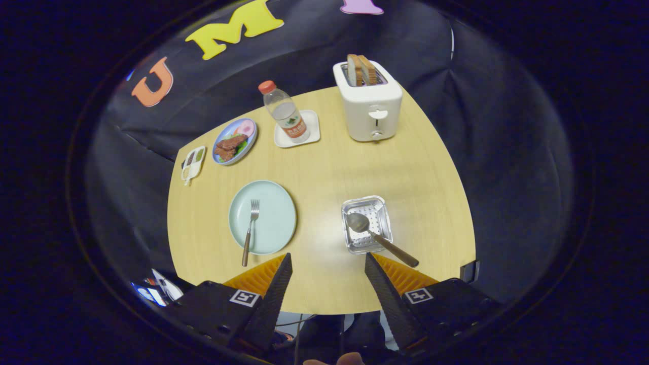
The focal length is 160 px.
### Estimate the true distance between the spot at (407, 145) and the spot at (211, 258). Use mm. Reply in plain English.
It comes to 697 mm.

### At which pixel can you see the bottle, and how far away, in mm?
(285, 114), 311 mm

